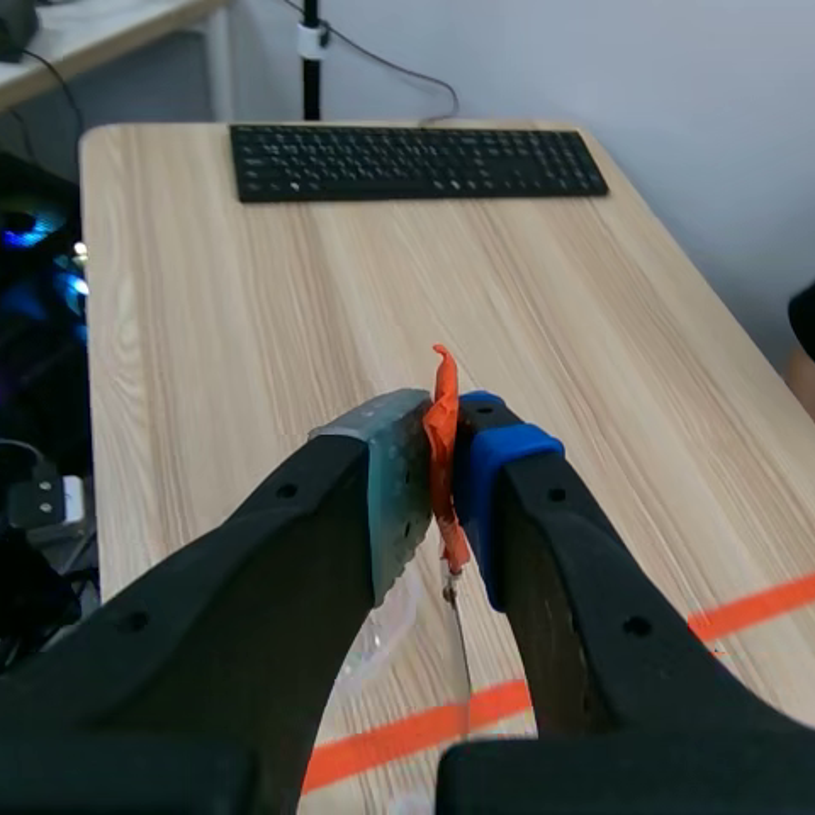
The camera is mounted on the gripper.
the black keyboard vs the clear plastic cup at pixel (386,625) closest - The clear plastic cup
